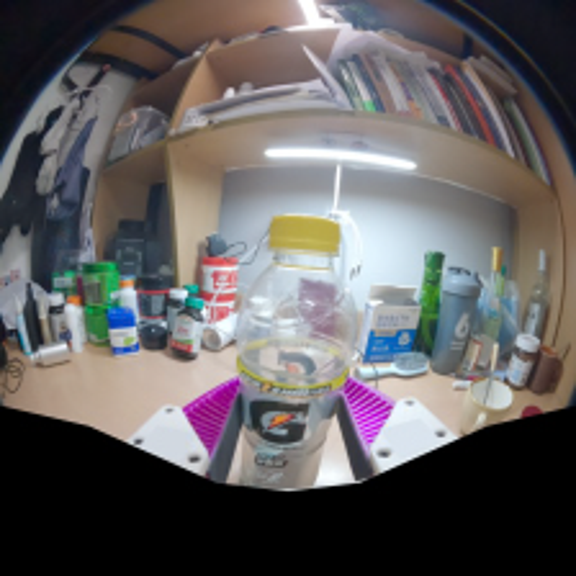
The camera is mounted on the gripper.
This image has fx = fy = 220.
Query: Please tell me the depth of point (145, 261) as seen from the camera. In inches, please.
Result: 21.7 inches
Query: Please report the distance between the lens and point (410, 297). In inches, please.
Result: 17.7 inches
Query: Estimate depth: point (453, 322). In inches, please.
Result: 13.9 inches
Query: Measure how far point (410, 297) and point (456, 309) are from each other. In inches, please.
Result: 4.7 inches
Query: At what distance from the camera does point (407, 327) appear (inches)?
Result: 17.2 inches
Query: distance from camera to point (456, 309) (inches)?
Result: 13.7 inches
